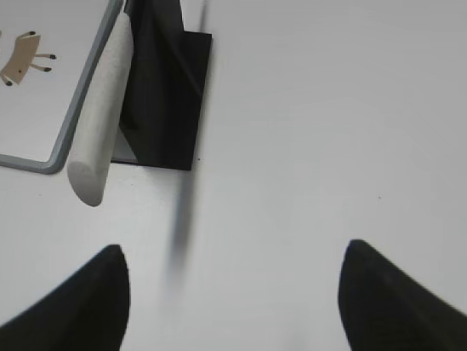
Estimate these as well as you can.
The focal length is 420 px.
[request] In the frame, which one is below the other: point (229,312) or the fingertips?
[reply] point (229,312)
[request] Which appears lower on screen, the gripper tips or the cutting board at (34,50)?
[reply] the gripper tips
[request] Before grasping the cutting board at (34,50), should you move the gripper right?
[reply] no
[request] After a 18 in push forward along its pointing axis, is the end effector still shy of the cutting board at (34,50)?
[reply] no
